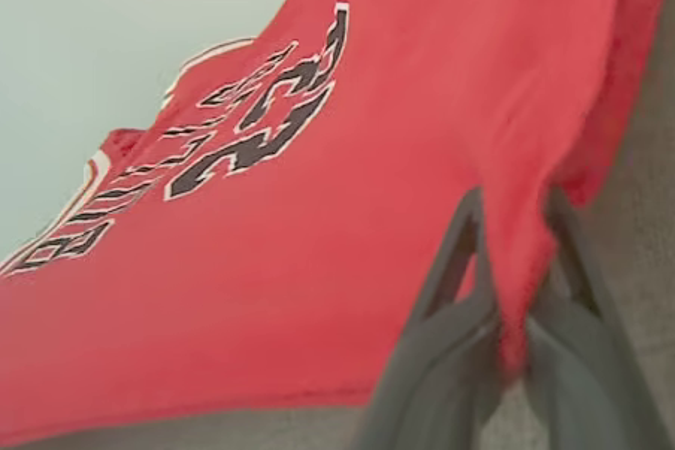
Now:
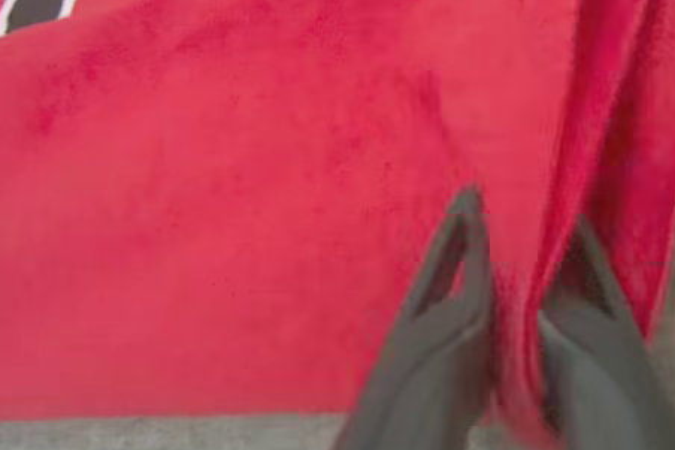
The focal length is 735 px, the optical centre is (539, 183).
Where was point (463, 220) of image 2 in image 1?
on the gripper
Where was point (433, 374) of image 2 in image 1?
on the gripper
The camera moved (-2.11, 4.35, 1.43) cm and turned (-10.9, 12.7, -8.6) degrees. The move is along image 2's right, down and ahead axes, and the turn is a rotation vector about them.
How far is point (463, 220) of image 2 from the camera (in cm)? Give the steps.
Match in image 1: it moves with the camera, so can't triangulate
Depth by eye: about 9.7 cm
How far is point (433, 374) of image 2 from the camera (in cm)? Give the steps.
Match in image 1: it moves with the camera, so can't triangulate
Depth by eye: about 7.6 cm
